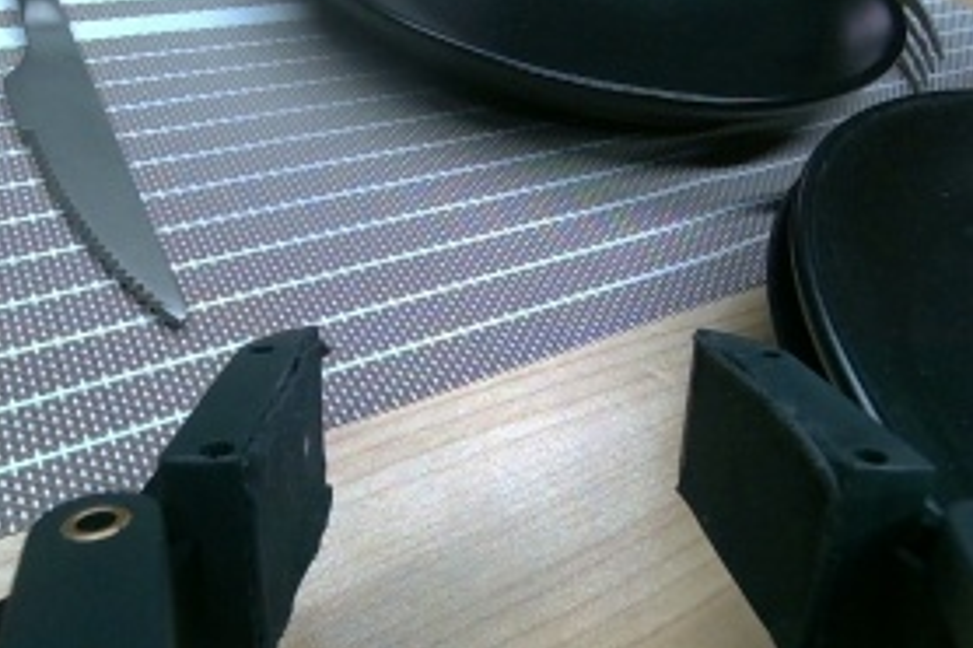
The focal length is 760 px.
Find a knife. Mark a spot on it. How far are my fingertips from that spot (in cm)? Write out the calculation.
Where the fingertips would meet: pixel (497, 396), depth ≈ 11.4 cm
Knife: pixel (57, 106), depth ≈ 18.9 cm
Forward = object depth - fingertip depth = 18.9 - 11.4 = 7.5 cm
Right of the fingertips ≈ -10.3 cm
Down from the fingertips ≈ -6.7 cm
Distance = √(forward² + right² + down²) = √(7.5² + (-10.3)² + (-6.7)²) = 14.4 cm
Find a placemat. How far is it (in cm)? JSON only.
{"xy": [442, 225], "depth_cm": 18.3}
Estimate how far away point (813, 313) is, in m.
0.125
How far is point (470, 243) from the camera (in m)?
0.180
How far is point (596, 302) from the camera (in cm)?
17.3
